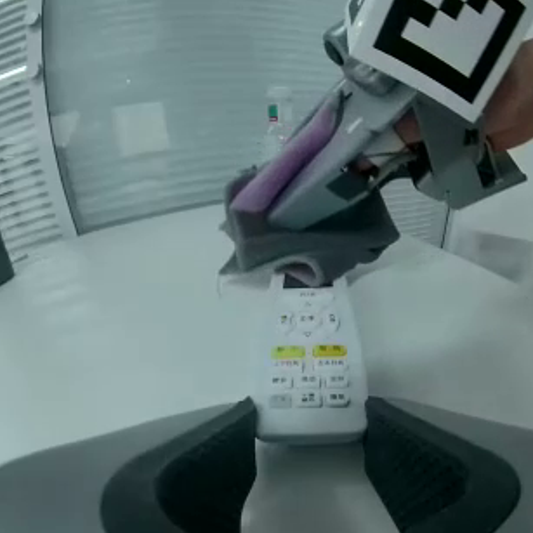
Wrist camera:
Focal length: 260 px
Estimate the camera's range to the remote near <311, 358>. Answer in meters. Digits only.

0.109

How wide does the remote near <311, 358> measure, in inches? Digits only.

1.7

